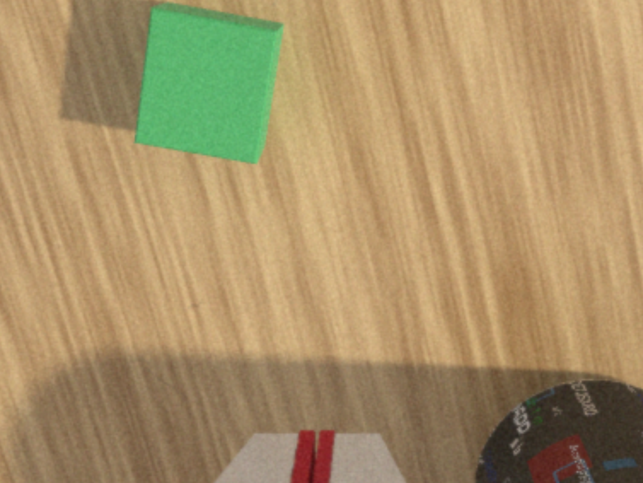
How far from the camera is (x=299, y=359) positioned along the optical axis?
277 mm

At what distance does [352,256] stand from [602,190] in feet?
0.23

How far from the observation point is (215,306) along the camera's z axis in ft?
0.90

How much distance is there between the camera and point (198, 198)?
0.26 meters

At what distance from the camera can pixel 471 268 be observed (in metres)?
0.27

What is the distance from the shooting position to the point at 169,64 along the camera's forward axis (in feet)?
0.76

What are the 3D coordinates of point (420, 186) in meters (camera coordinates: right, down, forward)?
(0.027, -0.015, 0.261)

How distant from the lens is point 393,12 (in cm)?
24.7

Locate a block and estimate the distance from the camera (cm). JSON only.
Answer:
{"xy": [208, 82], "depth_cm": 23.3}

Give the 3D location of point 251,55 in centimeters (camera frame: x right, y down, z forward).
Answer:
(-1.7, -4.4, 23.0)

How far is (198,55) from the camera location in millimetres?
231

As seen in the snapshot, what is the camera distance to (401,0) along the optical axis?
0.25 metres
